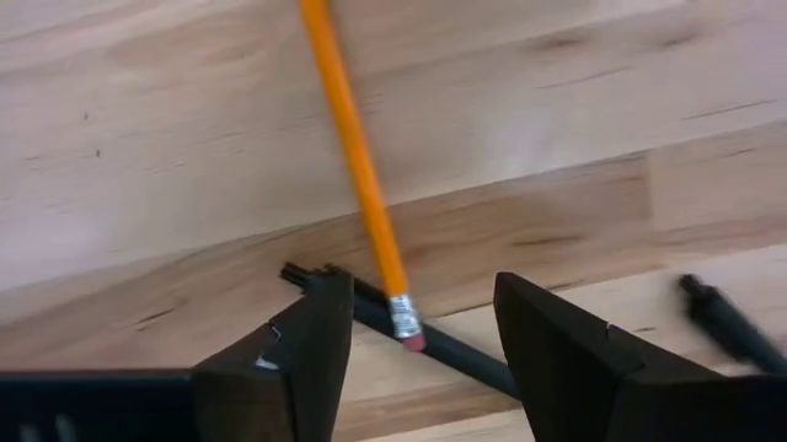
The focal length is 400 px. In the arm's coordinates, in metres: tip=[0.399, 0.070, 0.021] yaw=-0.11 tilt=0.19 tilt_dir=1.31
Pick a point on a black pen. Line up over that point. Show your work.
Black pen: pixel (461, 364)
Going straight down, the gripper lands at: (422, 264)
Error right in the image ≈ 0.014 m
Error up in the image ≈ -0.037 m
Image right, in the arm's axes = (cos(yaw), sin(yaw)) = (cos(-0.11), sin(-0.11)) = (0.994, -0.110)
Image up, in the arm's axes = (-sin(yaw), cos(yaw)) = (0.110, 0.994)
Move = error right × image right + error up × image up = 0.014 × (0.994, -0.110) + (-0.037) × (0.110, 0.994) = (0.010, -0.038) m
Target = tip + move = (0.399, 0.070) + (0.010, -0.038) = (0.409, 0.032) m
Length of the move = √(0.010² + (-0.038)²) = 0.039 m
Lined up already (within 0.02 m)? 0.039 ≥ 0.02, so no
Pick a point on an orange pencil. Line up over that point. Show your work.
Orange pencil: pixel (357, 172)
Going straight down, the gripper lands at: (422, 264)
Error right in the image ≈ -0.023 m
Error up in the image ≈ 0.033 m
Image right, in the arm's axes = (cos(yaw), sin(yaw)) = (cos(-0.11), sin(-0.11)) = (0.994, -0.110)
Image up, in the arm's axes = (-sin(yaw), cos(yaw)) = (0.110, 0.994)
Move = error right × image right + error up × image up = -0.023 × (0.994, -0.110) + 0.033 × (0.110, 0.994) = (-0.019, 0.035) m
Target = tip + move = (0.399, 0.070) + (-0.019, 0.035) = (0.380, 0.105) m
Length of the move = √((-0.019)² + 0.035²) = 0.040 m
Lined up already (within 0.02 m)? 0.040 ≥ 0.02, so no
